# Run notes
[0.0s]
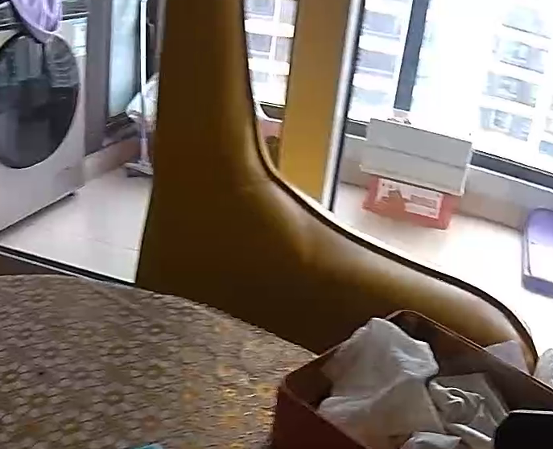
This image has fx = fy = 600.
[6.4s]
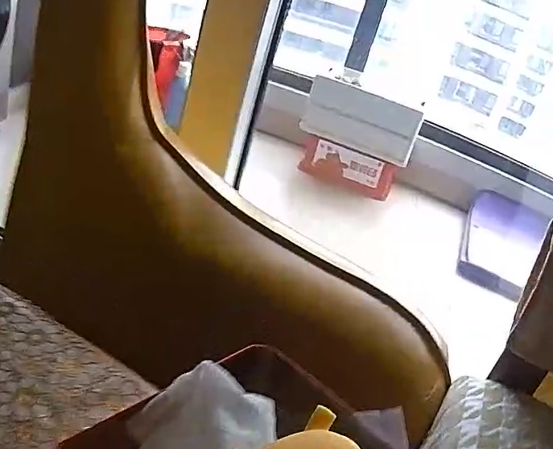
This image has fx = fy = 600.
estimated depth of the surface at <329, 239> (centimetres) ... 187.3
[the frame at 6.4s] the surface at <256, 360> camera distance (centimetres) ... 39.9
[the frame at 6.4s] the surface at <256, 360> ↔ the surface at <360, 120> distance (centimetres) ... 179.6
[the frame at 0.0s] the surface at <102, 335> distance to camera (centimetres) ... 56.2
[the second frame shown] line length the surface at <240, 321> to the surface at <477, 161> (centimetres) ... 181.0
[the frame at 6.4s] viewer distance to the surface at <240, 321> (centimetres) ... 67.4
